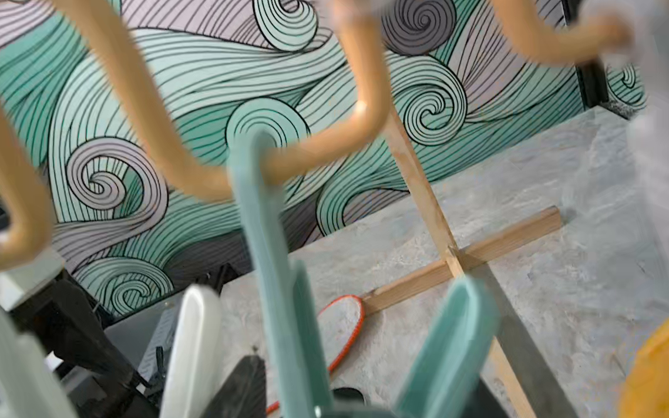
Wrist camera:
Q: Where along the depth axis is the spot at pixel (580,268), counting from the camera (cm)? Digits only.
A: 42.7
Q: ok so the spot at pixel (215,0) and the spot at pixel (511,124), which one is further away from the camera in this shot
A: spot at pixel (511,124)
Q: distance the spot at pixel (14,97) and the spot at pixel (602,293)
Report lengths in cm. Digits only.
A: 87.4
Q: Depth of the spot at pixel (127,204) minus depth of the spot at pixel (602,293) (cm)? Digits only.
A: 35.9
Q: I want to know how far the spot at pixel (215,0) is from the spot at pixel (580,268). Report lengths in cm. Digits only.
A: 59.1
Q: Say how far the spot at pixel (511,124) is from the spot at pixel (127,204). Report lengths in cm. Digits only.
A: 71.5
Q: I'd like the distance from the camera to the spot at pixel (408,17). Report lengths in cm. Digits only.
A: 59.8
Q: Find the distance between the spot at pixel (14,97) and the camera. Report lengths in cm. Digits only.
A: 65.5
